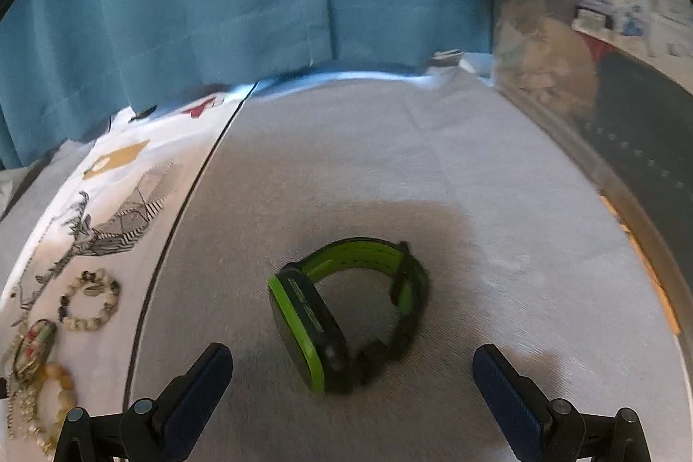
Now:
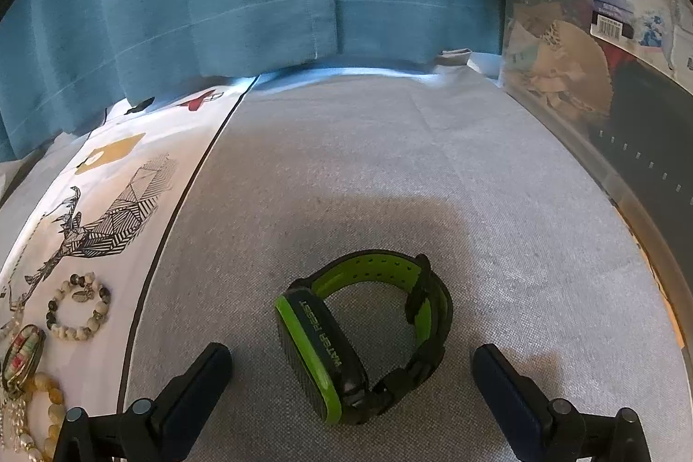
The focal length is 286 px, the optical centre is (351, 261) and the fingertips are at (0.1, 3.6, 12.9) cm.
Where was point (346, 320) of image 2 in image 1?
[335, 302]
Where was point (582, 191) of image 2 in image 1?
[568, 181]
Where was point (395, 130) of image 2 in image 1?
[386, 131]
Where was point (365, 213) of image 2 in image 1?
[355, 209]
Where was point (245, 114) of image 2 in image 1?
[244, 120]
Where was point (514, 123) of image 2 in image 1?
[502, 120]
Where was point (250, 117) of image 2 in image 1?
[250, 122]
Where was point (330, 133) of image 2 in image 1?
[323, 136]
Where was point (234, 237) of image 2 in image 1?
[235, 233]
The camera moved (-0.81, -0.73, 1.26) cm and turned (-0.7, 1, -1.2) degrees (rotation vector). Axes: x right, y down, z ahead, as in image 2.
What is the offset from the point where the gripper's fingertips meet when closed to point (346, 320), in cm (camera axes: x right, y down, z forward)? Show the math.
Match in image 1: (335, 302)
Lens distortion: small
Without the rotation = (335, 302) rotated by (0.7, -1, 1.2) degrees = (329, 298)
Shift in y = 298 - 320 = -22 px
Pixels from centre = 298 - 261 = 37 px
Depth = (focal length · move down - pixels from centre · move ahead) / shift = (286 · (-0.73) - 37 · 1.26) / (-22) = (-208.78 - 46.62) / (-22) = -255.4 / (-22) = 11.6 cm
Right of the camera = (x - centre x) · depth / focal length = (346 - 351) · 11.6 / 286 = -0.2 cm
Down from the camera = (y - centre y) · depth / focal length = (320 - 261) · 11.6 / 286 = 2.4 cm
From the fingertips = (right, down, depth) - fingertips = (-0.2, 2.4, 11.6) - (0.1, 3.6, 12.9) = (-0.3, -1.2, -1.3) cm
Is that point where the fingertips would close? maybe
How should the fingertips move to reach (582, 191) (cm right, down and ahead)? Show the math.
Match in image 1: (568, 181)
Lens distortion: too large to triangulate
Estimated depth ≈ 16.9 cm
Right of the camera ≈ 18.8 cm
Down from the camera ≈ -5.7 cm
From the fingertips = (right, down, depth) - fingertips = (18.8, -5.7, 16.9) - (0.1, 3.6, 12.9) = (18.7, -9.3, 4.0) cm
Is that point where the fingertips would close? no
